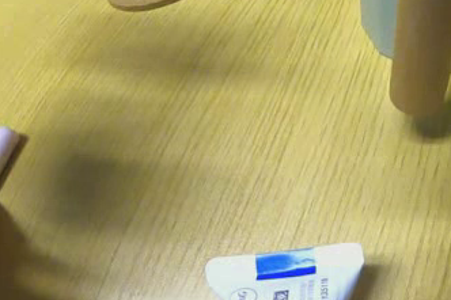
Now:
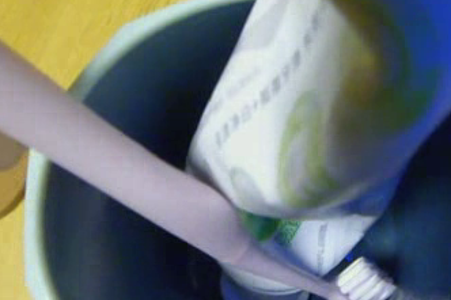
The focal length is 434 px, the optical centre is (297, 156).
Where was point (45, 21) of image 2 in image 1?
out of view
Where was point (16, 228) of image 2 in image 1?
[186, 8]
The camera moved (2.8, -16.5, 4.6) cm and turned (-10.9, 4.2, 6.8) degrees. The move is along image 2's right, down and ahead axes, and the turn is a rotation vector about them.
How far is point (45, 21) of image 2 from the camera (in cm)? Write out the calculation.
In image 1: out of view, so can't triangulate
Depth ~ 19.1 cm
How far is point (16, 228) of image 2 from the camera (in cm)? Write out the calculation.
In image 1: (186, 8)
Lens distortion: too large to triangulate
Depth ~ 15.9 cm
